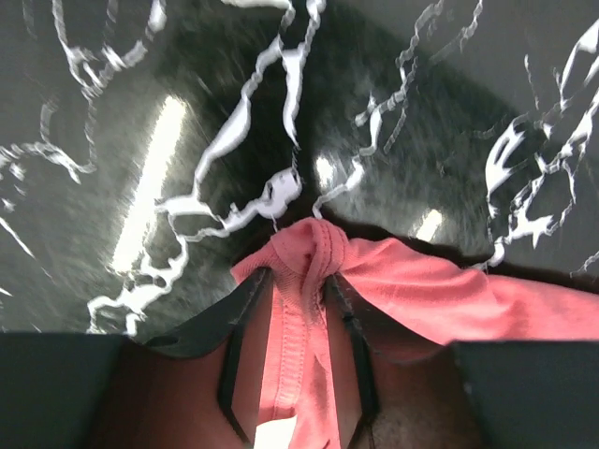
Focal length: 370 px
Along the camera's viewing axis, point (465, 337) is 166 mm out.
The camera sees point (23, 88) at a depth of 112 mm.
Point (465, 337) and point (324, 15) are 145 mm apart.
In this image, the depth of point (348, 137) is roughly 132 mm.
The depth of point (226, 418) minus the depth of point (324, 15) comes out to -47 mm.
